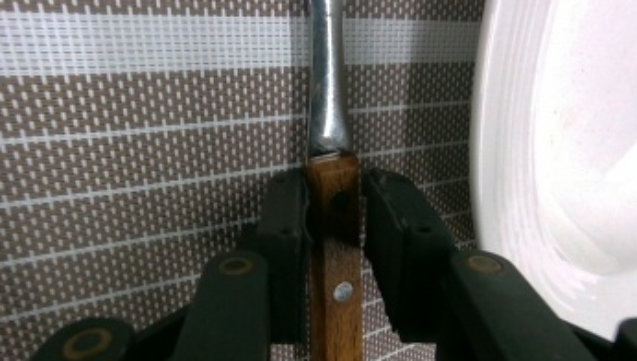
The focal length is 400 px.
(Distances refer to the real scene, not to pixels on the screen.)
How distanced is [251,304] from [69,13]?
0.063 m

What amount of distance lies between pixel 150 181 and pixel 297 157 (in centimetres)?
3.4

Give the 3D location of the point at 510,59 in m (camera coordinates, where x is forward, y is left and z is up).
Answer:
(0.084, -0.040, 0.025)

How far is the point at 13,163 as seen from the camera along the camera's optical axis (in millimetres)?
75

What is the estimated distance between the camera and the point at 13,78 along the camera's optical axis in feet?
0.233

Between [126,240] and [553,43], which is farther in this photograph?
[553,43]

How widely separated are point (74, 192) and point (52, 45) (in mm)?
30

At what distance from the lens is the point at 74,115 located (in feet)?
0.254

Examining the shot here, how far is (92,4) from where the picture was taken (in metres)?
0.073

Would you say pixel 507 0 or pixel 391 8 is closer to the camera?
pixel 507 0

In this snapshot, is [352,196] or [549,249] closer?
[352,196]

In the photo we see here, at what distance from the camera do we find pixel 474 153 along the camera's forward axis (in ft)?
0.270

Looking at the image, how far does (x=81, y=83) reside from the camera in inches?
3.01

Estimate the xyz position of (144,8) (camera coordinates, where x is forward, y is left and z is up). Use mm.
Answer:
(78, 35, 34)

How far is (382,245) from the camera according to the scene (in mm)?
84

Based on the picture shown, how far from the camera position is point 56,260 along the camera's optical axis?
84 millimetres

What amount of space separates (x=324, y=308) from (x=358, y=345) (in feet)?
0.052

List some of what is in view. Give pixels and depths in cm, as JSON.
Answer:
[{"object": "fork", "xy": [332, 234], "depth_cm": 9.0}]
